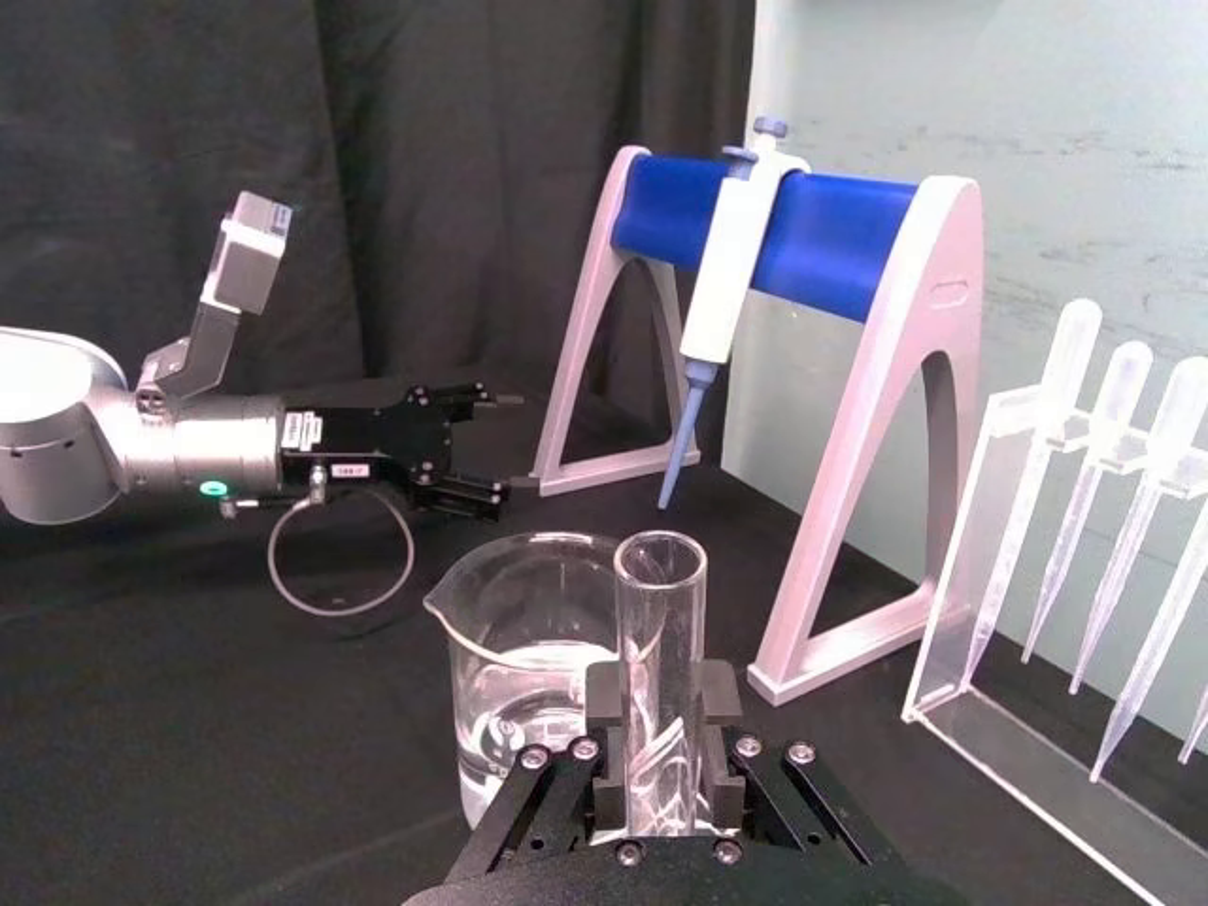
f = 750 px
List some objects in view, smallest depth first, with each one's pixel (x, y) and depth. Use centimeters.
plastic transfer pipette: [1127, 369]; 29.4 cm
plastic transfer pipette: [1078, 325]; 30.8 cm
plastic transfer pipette: [1148, 659]; 31.8 cm
clear acrylic rack: [1033, 442]; 32.8 cm
clear glass beaker: [523, 616]; 34.9 cm
white and blue pipette: [742, 212]; 41.3 cm

